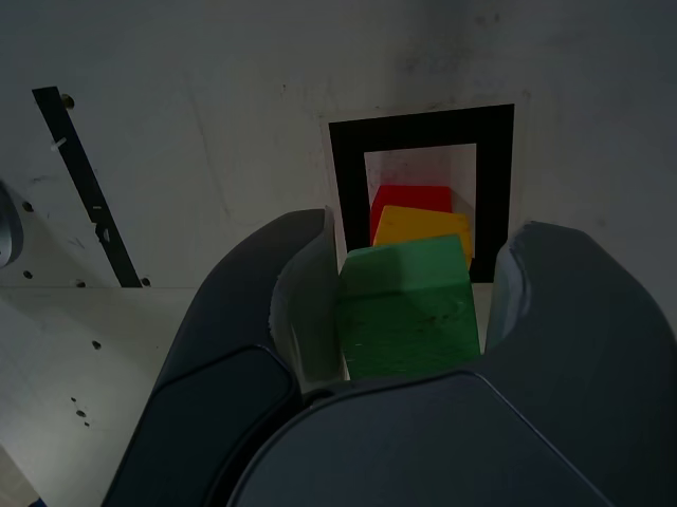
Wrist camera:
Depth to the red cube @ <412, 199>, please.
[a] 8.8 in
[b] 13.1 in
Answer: [a] 8.8 in
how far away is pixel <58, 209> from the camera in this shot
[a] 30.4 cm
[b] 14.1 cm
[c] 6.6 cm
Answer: [a] 30.4 cm
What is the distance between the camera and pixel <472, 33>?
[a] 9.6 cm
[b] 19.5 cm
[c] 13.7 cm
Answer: [b] 19.5 cm
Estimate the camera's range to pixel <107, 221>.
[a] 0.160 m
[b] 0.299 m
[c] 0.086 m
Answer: [b] 0.299 m
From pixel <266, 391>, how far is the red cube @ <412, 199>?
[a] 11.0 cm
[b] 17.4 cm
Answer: [b] 17.4 cm
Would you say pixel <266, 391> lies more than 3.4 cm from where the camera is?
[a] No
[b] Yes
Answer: [b] Yes
